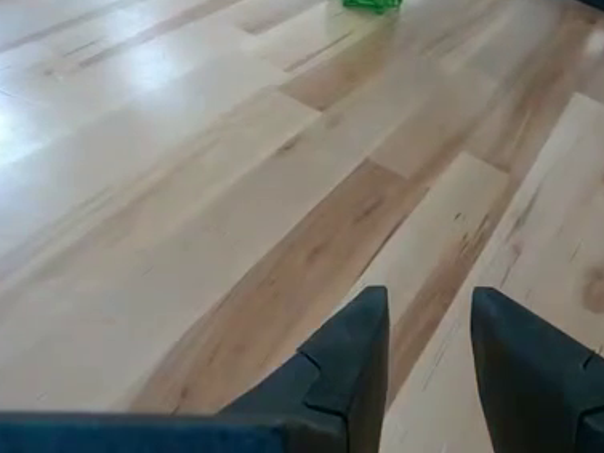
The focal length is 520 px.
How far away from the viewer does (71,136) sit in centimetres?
30.0

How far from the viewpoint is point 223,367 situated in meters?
0.22

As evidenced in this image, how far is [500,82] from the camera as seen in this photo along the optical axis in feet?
1.28

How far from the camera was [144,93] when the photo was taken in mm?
332

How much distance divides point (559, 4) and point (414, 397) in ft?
1.59

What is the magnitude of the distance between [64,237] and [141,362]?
0.08 m

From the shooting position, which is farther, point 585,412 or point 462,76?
point 462,76

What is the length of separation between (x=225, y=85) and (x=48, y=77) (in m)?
0.10

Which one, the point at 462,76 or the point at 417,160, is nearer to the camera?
the point at 417,160

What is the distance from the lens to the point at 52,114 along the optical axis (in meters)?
0.31

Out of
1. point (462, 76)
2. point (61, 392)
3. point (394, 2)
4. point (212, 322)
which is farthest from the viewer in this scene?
point (394, 2)

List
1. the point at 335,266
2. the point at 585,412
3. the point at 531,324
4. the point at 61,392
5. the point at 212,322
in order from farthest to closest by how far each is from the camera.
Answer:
the point at 335,266 > the point at 212,322 > the point at 61,392 > the point at 531,324 > the point at 585,412

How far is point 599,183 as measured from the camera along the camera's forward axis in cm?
31.6

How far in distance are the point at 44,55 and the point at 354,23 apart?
225 mm

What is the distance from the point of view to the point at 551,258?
10.54 inches

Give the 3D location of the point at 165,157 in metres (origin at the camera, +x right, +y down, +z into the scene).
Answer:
(-0.072, -0.037, 0.296)

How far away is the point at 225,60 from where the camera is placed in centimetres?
36.7

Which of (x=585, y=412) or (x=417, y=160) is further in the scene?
(x=417, y=160)

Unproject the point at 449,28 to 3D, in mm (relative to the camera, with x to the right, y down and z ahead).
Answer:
(130, -176, 443)

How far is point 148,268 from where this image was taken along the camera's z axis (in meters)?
0.25

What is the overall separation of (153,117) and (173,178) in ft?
0.17

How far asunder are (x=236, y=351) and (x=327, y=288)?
1.99 inches

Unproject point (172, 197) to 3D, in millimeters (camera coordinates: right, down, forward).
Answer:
(-64, -15, 277)
